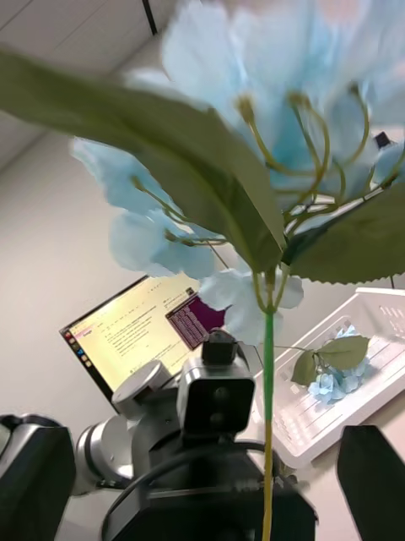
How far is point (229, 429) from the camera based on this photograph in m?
0.199

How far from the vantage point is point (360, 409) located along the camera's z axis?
545mm

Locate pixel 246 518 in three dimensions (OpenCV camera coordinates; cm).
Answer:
(2.7, 13.6, 18.1)

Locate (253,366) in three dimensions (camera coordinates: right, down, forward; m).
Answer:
(0.397, 0.680, 2.382)

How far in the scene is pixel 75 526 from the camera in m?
2.437

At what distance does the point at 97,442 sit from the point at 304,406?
1.774 ft

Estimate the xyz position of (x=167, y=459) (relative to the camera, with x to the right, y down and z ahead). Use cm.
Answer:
(-2.0, 11.9, 21.0)

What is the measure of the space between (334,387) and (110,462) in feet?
1.682

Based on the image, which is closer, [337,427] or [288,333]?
[337,427]

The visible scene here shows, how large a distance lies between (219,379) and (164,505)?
0.235ft

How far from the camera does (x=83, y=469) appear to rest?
14.25 inches

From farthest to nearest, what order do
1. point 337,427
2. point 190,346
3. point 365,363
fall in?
point 190,346
point 365,363
point 337,427

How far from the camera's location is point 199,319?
2.188m

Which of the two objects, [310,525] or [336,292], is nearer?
[310,525]

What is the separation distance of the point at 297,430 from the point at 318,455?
130 mm

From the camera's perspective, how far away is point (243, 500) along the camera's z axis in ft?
0.598

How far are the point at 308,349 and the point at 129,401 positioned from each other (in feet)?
1.938

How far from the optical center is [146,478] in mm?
192

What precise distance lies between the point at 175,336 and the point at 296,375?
1369 mm

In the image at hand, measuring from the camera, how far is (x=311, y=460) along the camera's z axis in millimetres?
553

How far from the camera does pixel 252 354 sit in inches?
94.34

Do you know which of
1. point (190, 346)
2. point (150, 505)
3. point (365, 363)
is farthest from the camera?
point (190, 346)

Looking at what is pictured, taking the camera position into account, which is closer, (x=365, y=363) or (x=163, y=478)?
(x=163, y=478)
